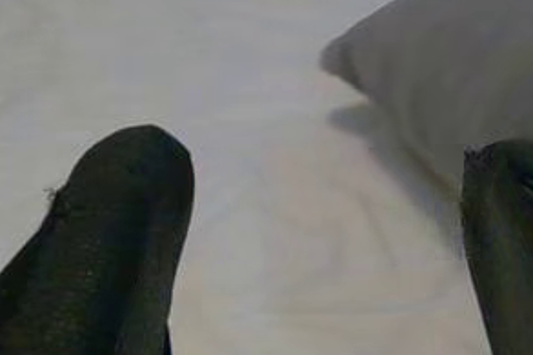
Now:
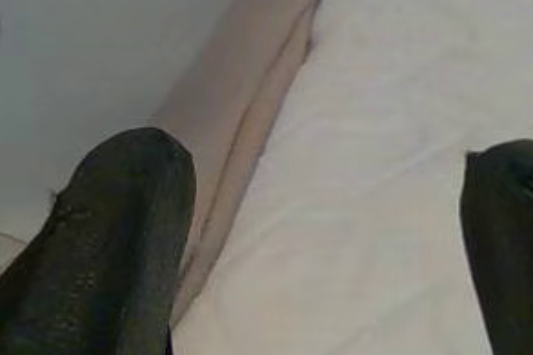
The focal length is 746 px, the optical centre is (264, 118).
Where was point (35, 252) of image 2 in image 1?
on the gripper
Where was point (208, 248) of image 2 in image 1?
out of view
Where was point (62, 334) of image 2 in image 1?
on the gripper
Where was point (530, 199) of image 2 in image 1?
on the gripper
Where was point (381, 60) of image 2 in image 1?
out of view
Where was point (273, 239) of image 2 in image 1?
out of view
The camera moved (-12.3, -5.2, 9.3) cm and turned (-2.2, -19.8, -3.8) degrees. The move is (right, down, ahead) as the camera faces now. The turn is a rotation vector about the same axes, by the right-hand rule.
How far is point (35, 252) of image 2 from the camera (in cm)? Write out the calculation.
Match in image 1: it moves with the camera, so can't triangulate
Depth by eye ≈ 7.3 cm
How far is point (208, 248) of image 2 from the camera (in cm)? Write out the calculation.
Match in image 1: out of view, so can't triangulate
Depth by eye ≈ 47.7 cm
